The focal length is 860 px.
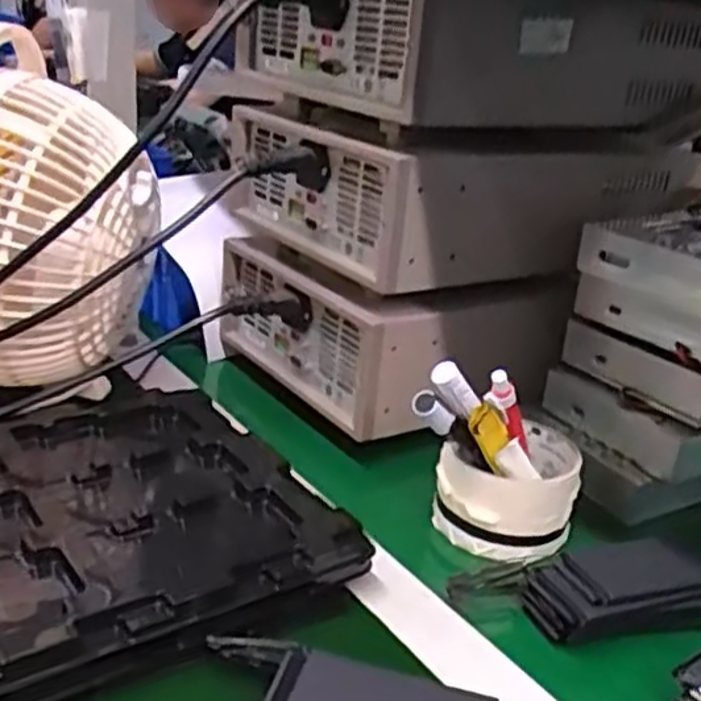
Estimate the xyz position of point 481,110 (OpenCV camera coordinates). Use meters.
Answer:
(0.084, -0.154, 0.555)

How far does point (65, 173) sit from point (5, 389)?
16.4cm

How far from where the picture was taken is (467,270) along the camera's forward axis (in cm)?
59.3

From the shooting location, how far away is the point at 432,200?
1.801 feet

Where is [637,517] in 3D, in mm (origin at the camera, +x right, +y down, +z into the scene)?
(189, 110, 564)

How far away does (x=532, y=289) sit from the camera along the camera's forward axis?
25.38 inches

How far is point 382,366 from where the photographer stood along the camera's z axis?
0.576 m

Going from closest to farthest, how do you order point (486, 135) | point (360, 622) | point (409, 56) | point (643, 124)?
1. point (360, 622)
2. point (409, 56)
3. point (486, 135)
4. point (643, 124)

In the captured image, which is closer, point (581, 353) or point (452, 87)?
point (452, 87)

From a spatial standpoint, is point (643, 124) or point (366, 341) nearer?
point (366, 341)

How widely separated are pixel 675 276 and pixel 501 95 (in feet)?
0.526

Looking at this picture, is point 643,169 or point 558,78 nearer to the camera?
point 558,78

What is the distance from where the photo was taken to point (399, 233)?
0.543 meters

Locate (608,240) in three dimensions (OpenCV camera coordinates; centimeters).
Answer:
(17.1, -7.3, 57.2)

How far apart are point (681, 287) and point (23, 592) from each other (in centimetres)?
45.8

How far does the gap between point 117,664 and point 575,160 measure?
0.449m

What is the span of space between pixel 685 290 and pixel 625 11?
19.5cm

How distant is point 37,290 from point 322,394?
0.697ft

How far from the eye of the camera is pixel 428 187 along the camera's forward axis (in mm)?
543

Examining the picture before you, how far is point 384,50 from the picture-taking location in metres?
0.545

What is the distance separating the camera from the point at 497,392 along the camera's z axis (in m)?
0.485

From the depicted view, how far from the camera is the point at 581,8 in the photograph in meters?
0.557

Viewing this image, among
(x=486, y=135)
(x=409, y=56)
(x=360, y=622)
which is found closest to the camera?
(x=360, y=622)
